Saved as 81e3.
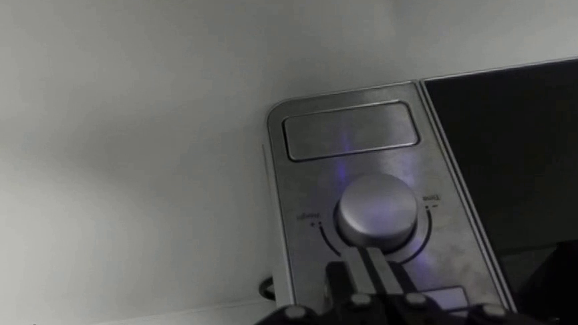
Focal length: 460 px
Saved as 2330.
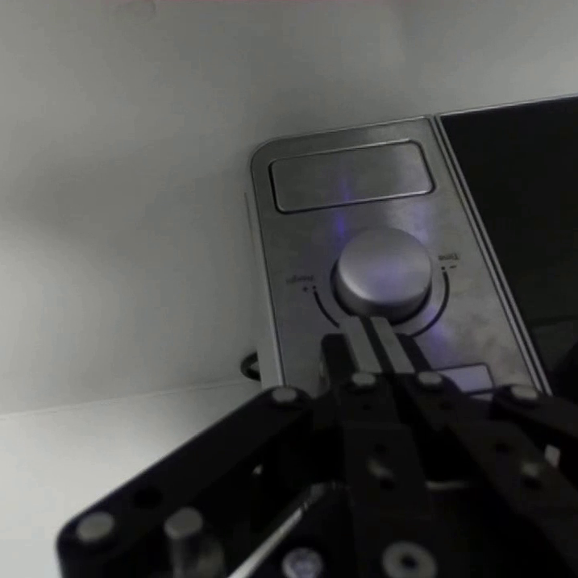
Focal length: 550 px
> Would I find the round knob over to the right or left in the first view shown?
right
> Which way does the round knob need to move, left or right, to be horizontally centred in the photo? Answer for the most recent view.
left
